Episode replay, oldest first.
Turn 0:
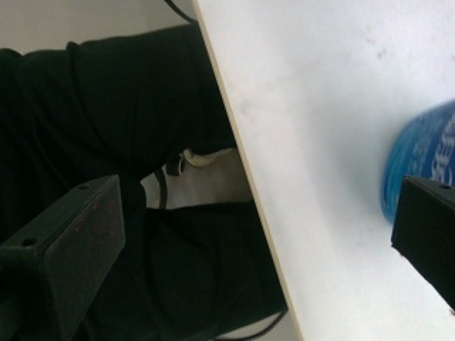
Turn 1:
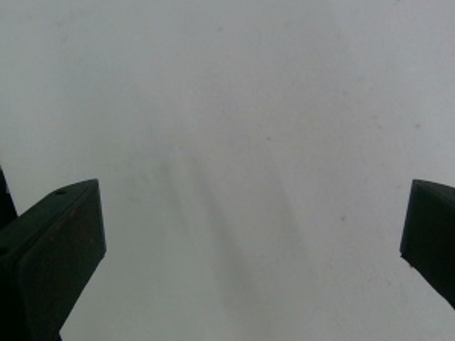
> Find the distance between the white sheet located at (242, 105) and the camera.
It's roughly 18.1 cm from the lens.
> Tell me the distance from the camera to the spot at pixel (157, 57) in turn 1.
Its depth is about 18.1 cm.
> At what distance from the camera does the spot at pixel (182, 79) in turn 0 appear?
Roughly 36.9 cm.
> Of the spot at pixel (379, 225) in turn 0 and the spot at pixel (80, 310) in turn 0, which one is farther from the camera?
I'd go with the spot at pixel (379, 225) in turn 0.
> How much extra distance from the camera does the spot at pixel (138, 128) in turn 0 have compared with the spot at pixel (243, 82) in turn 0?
Around 12.0 cm, I think.
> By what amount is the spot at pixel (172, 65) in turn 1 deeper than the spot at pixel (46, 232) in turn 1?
By about 11.6 cm.
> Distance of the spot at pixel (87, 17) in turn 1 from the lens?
18.1 cm or so.
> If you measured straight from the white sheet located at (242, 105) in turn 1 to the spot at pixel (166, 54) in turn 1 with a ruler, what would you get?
Roughly 5.0 cm.
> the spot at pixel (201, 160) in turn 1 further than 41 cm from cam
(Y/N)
N.
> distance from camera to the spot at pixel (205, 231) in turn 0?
Roughly 36.2 cm from the viewpoint.
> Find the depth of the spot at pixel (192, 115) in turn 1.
Looks like 18.1 cm.
